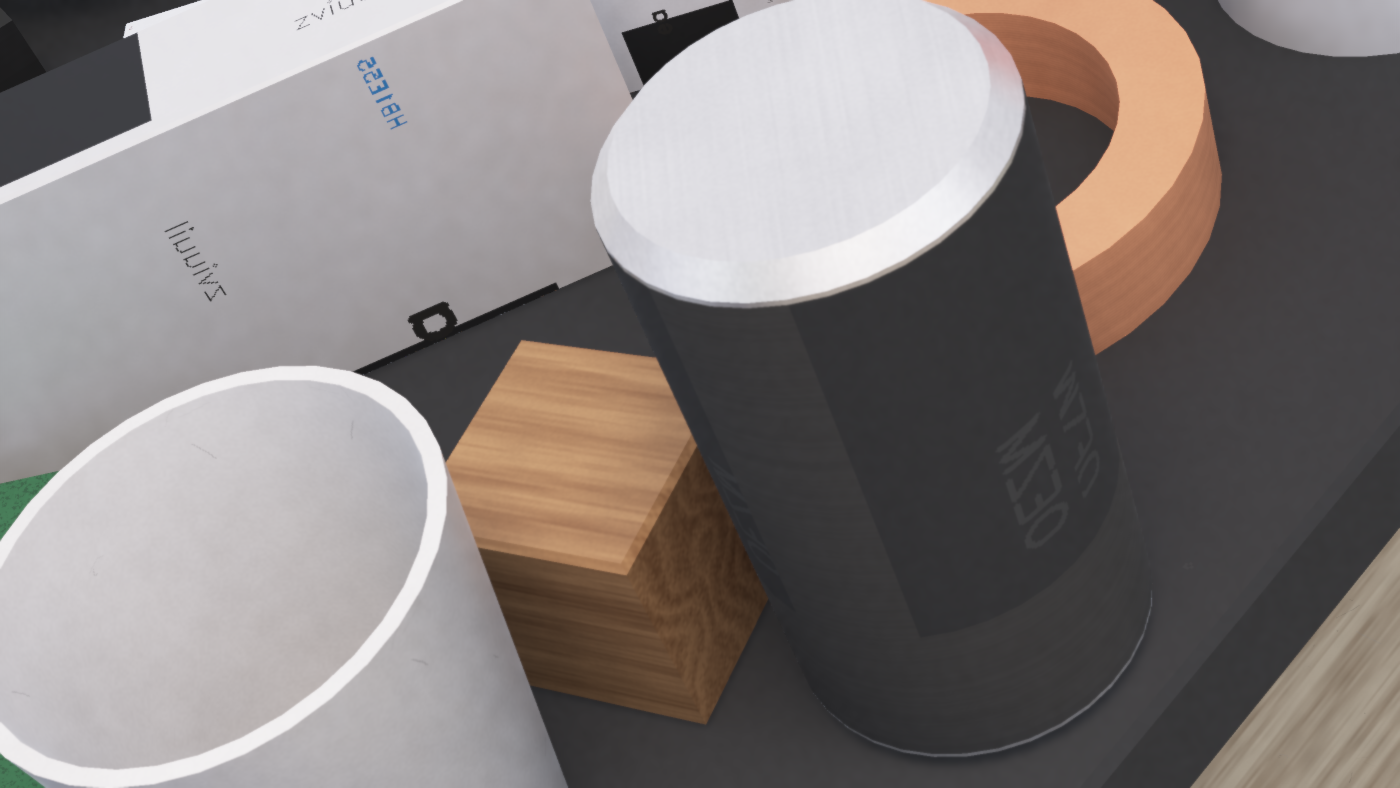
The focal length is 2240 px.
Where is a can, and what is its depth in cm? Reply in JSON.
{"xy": [885, 364], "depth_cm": 31.8}
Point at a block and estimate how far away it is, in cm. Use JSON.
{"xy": [605, 532], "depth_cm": 38.7}
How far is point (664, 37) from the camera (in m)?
0.539
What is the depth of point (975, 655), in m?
0.366
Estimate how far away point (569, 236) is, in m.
0.499
